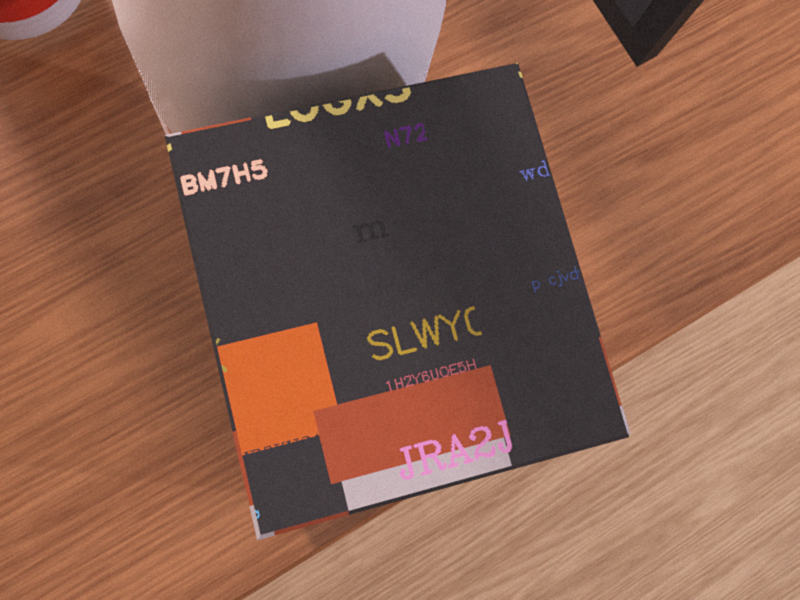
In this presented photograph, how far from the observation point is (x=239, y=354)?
0.16 meters

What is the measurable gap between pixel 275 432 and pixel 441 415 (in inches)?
1.20

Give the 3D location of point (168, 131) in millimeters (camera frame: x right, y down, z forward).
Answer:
(-61, -45, 228)

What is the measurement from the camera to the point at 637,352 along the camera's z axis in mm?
382

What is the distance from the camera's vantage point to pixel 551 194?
170 mm

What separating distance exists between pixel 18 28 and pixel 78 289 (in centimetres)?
11.7

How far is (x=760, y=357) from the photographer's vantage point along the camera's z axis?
50.82 inches

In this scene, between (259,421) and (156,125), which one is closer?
(259,421)

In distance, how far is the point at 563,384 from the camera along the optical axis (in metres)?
0.16

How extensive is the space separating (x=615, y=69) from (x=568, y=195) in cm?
6.8

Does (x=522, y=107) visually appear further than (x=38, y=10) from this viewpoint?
No

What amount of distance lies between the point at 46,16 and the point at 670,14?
26.5cm

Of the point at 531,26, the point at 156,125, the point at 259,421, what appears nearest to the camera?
the point at 259,421

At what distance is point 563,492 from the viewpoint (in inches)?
48.15

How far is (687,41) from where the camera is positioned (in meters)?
0.41

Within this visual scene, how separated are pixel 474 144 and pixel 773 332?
125.8 cm

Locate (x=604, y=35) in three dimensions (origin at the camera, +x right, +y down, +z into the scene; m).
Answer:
(0.097, -0.126, 0.410)

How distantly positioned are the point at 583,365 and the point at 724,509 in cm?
119.6

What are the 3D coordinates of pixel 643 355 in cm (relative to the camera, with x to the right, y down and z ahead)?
(35.9, 8.2, 127.3)

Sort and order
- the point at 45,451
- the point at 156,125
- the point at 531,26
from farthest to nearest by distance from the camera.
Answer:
the point at 531,26 > the point at 156,125 > the point at 45,451

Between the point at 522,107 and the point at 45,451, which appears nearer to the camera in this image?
the point at 522,107

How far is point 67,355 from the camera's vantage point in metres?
0.36

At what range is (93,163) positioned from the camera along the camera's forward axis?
373 mm
